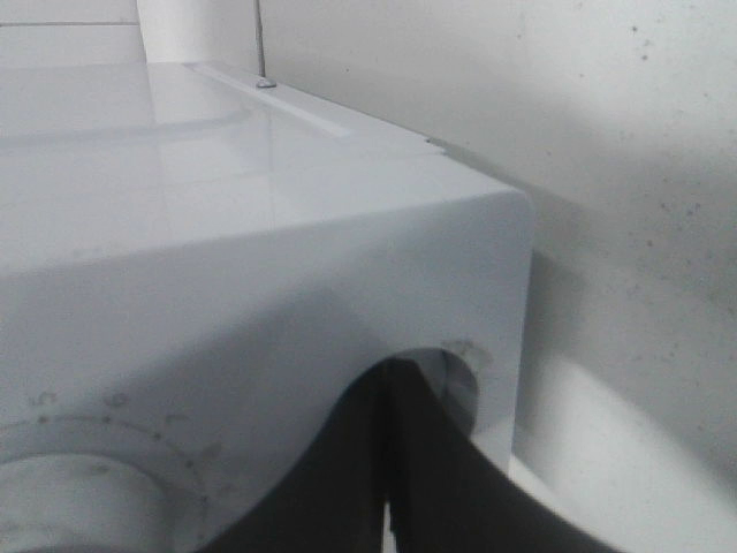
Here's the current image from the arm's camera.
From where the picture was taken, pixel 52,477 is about 8.2 cm away.
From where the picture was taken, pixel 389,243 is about 10.5 cm away.
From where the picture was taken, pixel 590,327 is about 13.0 cm away.
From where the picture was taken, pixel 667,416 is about 11.6 cm away.
